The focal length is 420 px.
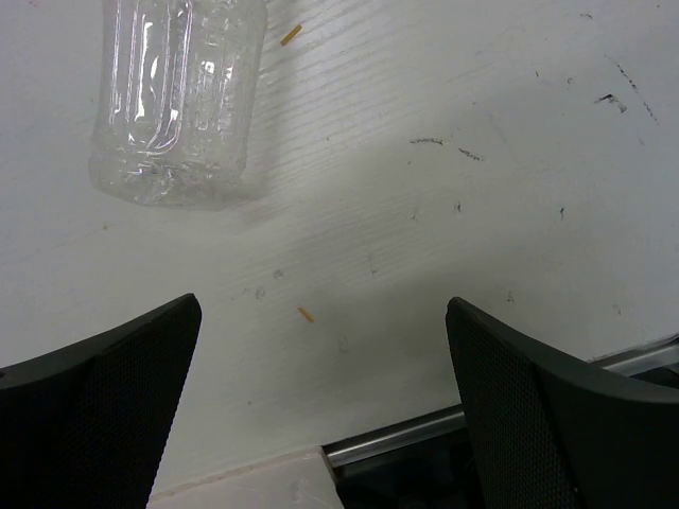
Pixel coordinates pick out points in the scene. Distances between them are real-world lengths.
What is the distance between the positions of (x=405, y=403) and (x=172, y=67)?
0.710 feet

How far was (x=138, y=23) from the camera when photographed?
199 mm

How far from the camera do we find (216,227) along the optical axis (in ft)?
0.723

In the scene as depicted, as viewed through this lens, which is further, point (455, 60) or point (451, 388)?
point (451, 388)

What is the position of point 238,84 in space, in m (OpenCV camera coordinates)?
(-0.050, -0.087, 0.202)

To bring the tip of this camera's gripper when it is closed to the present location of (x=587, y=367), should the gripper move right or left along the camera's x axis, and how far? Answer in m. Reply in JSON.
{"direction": "right", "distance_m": 0.057}

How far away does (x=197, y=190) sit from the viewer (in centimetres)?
21.6

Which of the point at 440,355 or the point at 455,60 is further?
the point at 440,355

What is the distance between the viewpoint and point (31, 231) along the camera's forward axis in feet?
0.748

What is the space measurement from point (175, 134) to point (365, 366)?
0.159 metres

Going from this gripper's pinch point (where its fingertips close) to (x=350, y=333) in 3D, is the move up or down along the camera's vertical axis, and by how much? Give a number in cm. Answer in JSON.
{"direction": "down", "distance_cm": 2.3}

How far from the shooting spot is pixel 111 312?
236 mm

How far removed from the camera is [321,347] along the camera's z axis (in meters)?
0.232

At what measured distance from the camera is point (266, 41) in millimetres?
197

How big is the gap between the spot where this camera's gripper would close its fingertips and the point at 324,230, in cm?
7.5

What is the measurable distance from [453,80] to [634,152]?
94 millimetres

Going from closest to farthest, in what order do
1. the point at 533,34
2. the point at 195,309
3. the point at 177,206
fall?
the point at 195,309
the point at 533,34
the point at 177,206

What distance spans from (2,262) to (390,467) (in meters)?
0.252

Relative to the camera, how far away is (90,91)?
0.683 ft

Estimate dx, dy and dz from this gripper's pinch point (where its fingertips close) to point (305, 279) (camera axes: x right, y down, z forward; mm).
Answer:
(-12, -7, 74)

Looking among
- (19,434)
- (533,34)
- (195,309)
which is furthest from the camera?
(533,34)

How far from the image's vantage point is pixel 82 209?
0.732ft

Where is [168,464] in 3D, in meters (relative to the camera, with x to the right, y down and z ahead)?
(-0.108, 0.128, 0.258)

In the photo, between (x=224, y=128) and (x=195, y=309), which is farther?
(x=224, y=128)

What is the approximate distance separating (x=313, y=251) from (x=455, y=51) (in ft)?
0.389

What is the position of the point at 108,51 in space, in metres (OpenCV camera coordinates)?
(-0.114, -0.104, 0.203)

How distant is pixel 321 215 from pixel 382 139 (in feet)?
0.159
